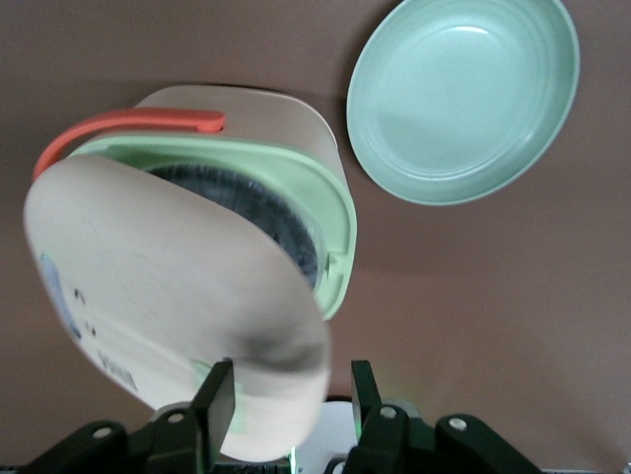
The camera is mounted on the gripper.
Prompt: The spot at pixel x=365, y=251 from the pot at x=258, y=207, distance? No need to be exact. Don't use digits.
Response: twenty-five centimetres

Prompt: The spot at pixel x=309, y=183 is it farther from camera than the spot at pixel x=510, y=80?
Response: no

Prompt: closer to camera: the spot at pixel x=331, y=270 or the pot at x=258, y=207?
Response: the pot at x=258, y=207

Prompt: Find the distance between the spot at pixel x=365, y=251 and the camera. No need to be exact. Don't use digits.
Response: forty-five centimetres

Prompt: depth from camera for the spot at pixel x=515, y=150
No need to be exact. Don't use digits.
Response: thirty-seven centimetres

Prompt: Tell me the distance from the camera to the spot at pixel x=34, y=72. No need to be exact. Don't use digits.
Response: thirty-three centimetres

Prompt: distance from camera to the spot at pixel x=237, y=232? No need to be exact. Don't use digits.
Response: fifteen centimetres

